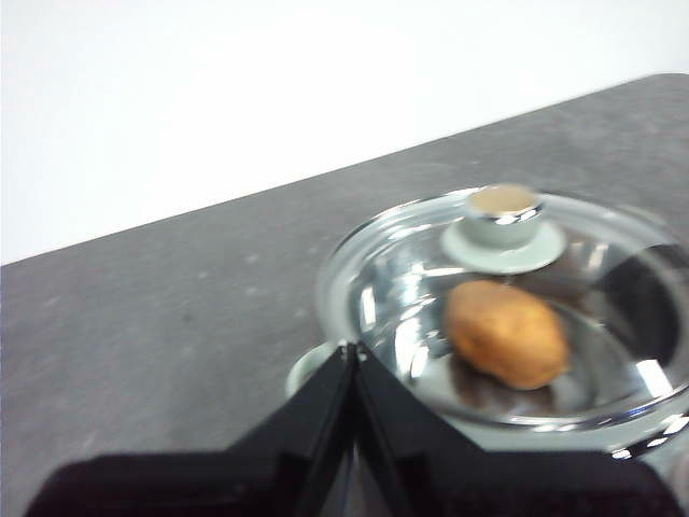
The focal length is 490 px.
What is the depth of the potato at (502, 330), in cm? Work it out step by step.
Real size ≈ 9.6 cm
Edge pixels: (448, 304), (568, 363)
Size in pixels = √((568 − 448)² + (363 − 304)²) = 134 px
Depth = focal length × real size / size in pixels = 490 × 9.6 / 134 = 35.1 cm
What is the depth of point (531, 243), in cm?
28.0
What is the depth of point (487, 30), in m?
0.839
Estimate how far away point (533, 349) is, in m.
0.339
